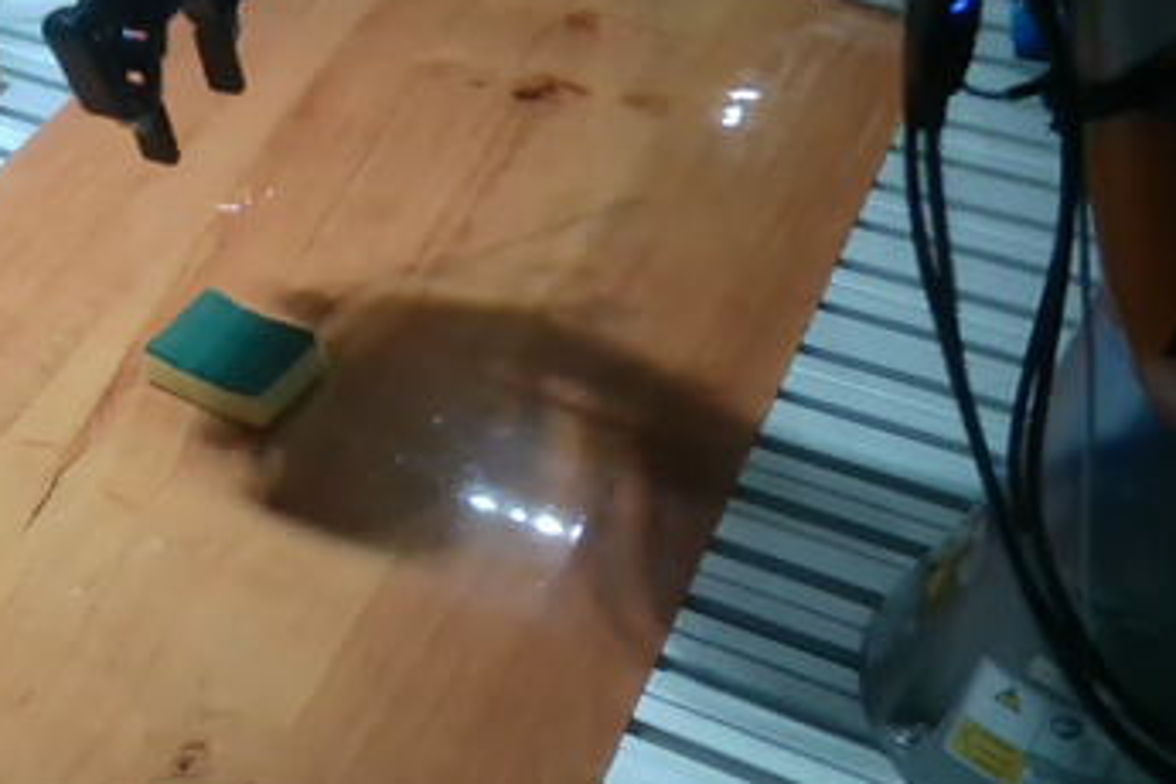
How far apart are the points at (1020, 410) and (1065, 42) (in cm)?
23.4
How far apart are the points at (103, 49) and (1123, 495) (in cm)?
49.8
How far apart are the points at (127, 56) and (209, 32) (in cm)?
7.5
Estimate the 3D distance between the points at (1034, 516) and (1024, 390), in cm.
6.2
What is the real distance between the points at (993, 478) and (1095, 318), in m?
0.186
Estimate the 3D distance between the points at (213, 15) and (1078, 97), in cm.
46.5
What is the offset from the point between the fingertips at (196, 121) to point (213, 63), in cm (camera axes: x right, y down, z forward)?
0.8, -3.4, 1.0
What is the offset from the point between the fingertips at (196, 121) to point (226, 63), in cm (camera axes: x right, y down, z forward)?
1.6, -3.2, 0.5
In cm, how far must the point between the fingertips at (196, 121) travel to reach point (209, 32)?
4.7
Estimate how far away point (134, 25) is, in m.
0.770
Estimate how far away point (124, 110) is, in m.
0.769
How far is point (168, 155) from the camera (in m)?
0.813
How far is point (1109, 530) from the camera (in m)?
0.660
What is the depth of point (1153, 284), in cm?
50.3
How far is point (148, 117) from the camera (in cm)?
79.6
